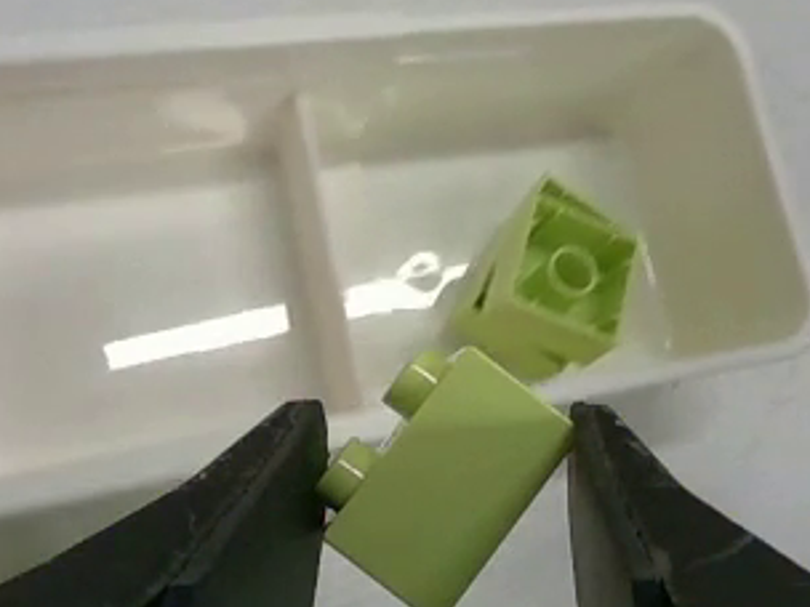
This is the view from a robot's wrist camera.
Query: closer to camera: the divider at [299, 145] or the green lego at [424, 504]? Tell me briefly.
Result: Going with the green lego.
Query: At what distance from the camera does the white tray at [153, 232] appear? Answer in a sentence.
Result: Its depth is about 27.4 cm.
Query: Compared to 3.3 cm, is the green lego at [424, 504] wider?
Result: no
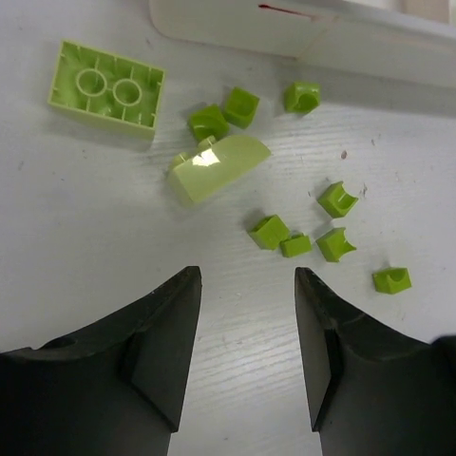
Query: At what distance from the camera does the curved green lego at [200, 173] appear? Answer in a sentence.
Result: Its depth is about 17.6 cm.
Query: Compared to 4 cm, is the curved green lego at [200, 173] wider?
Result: no
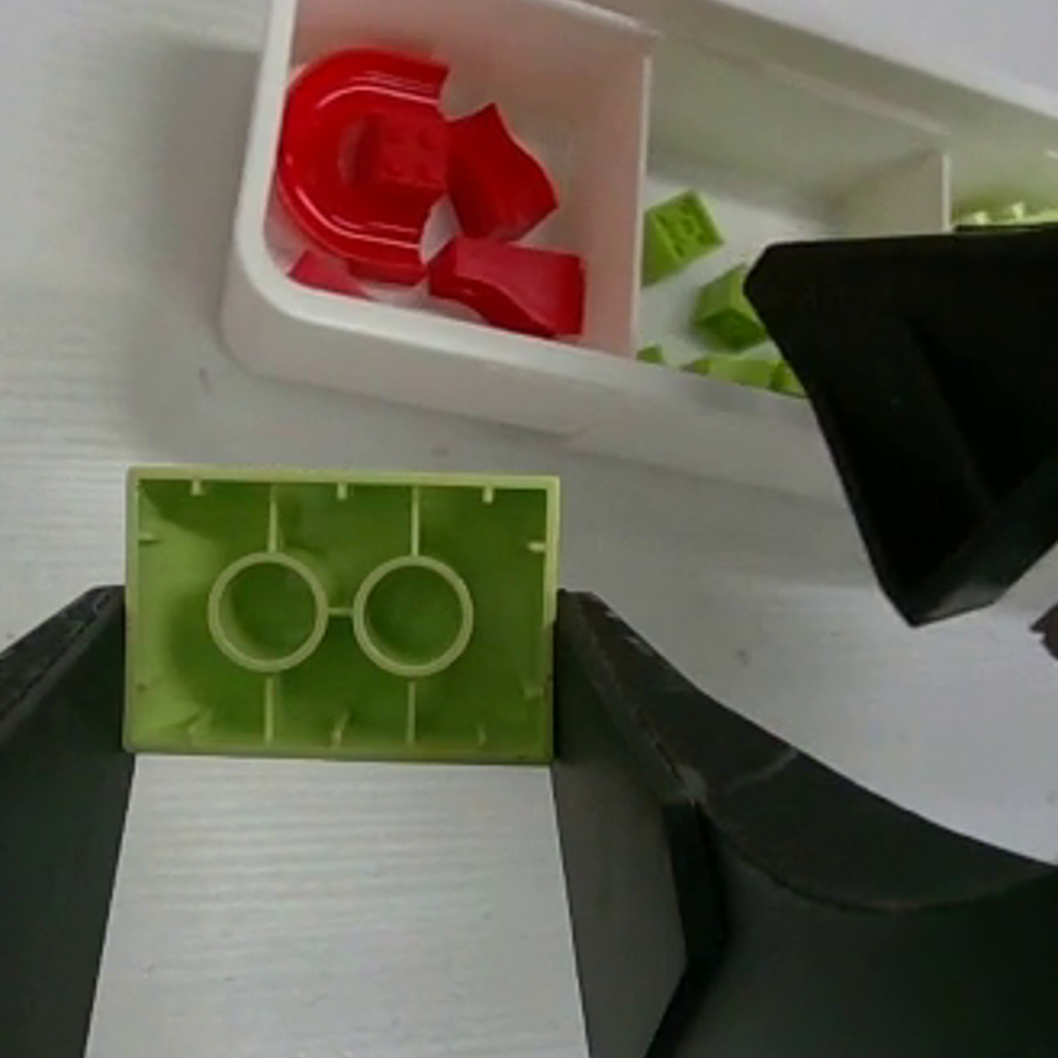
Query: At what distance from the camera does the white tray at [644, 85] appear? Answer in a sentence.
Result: Its depth is about 28.2 cm.
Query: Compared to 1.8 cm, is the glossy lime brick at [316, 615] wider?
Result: yes
